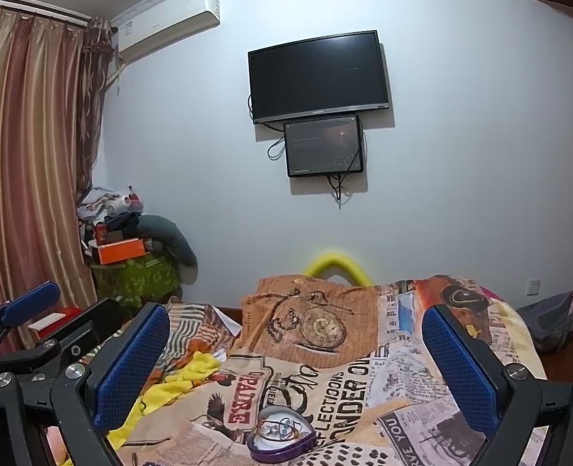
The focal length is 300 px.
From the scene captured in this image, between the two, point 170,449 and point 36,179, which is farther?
point 36,179

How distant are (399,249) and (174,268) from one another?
1418 mm

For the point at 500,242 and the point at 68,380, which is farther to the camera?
the point at 500,242

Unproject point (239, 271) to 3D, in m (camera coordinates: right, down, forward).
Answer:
(-0.293, 0.241, 1.848)

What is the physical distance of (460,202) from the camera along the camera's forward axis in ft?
4.514

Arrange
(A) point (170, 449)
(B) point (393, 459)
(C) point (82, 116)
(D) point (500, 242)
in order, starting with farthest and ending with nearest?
(C) point (82, 116)
(D) point (500, 242)
(A) point (170, 449)
(B) point (393, 459)

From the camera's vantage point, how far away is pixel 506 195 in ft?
4.204

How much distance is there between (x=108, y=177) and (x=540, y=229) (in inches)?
118.08

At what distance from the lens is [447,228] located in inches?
56.05

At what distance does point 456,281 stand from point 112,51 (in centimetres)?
272.1

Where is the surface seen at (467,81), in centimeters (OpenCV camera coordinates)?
(95.6, -79.2, 123.0)

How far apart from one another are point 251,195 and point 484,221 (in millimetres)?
1318

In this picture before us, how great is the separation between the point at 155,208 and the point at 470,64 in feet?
7.128

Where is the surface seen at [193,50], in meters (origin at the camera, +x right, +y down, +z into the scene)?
(-0.625, -1.206, 1.663)

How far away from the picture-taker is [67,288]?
5.012ft

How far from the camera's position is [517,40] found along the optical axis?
1.051 metres

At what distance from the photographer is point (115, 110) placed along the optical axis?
6.405 ft

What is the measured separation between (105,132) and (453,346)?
8.547ft

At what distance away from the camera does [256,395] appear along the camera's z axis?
1.641 ft

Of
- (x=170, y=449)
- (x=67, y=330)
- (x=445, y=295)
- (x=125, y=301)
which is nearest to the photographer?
(x=67, y=330)

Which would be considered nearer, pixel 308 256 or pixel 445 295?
pixel 445 295

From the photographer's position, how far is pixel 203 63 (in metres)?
1.661

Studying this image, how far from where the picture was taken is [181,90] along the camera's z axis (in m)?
1.742
